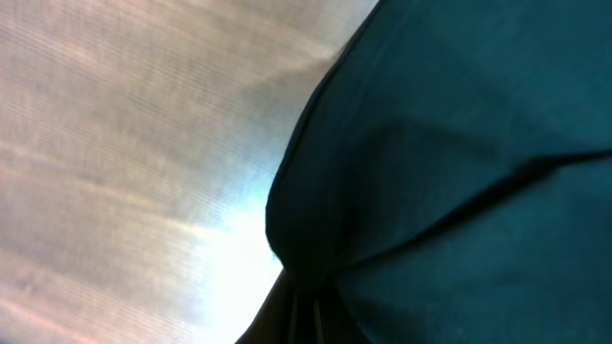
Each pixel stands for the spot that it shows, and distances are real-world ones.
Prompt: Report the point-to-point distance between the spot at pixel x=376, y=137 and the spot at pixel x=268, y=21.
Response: 10.0 centimetres.

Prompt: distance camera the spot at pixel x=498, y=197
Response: 21.3 centimetres.

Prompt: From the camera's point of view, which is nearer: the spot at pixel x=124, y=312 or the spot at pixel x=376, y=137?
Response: The spot at pixel x=376, y=137.

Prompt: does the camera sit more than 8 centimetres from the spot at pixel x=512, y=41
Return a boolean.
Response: True

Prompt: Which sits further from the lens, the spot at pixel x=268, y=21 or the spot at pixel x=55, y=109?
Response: The spot at pixel x=55, y=109.

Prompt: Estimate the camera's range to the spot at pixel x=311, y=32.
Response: 18.6 centimetres.

